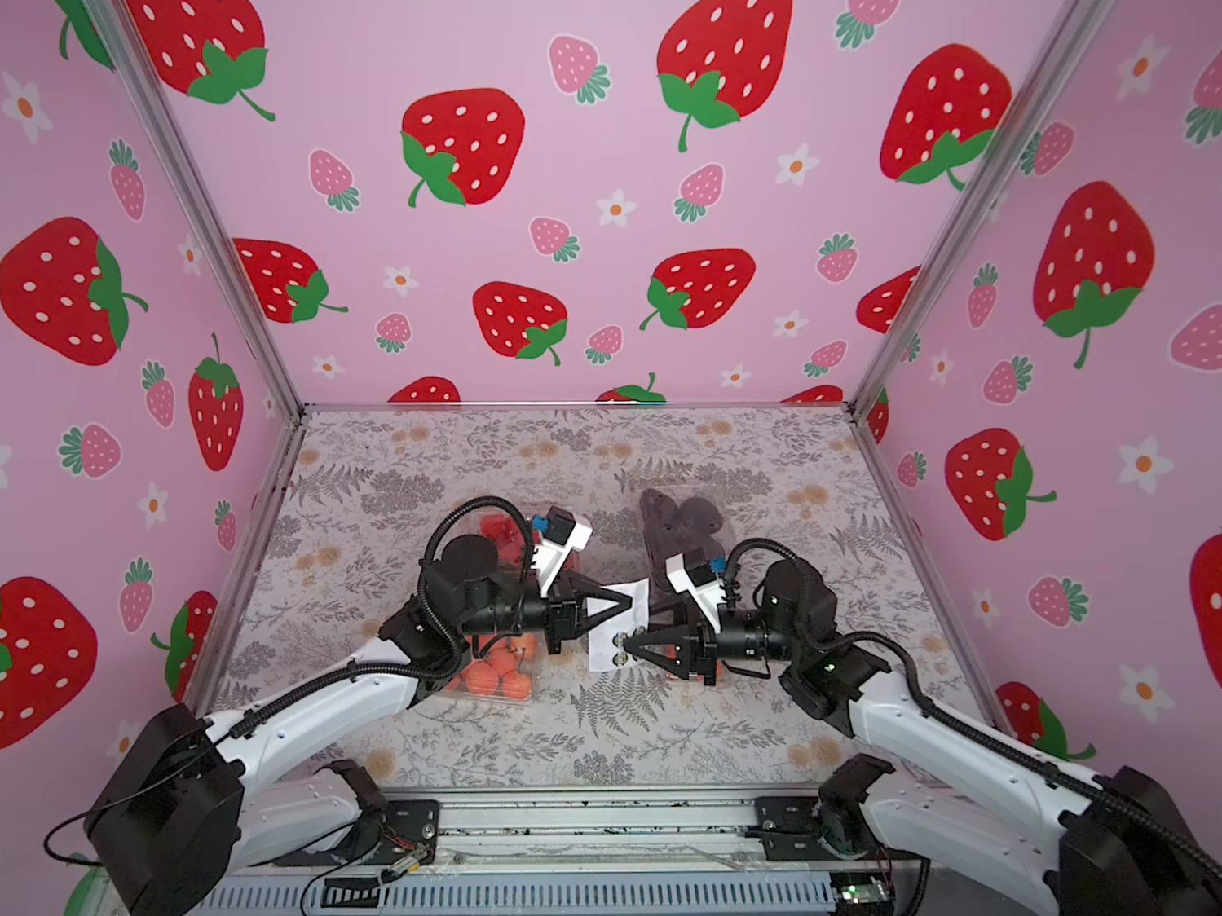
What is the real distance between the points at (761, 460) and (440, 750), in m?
0.77
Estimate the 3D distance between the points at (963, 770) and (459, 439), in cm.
91.9
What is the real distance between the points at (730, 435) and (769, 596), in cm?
62.3
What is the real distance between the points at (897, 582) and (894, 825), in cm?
48.0
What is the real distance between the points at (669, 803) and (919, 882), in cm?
29.6
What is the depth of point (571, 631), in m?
0.66
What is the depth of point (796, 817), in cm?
76.1
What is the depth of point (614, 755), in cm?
81.6
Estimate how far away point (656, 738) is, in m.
0.83
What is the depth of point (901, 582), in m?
0.99
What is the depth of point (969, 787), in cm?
49.8
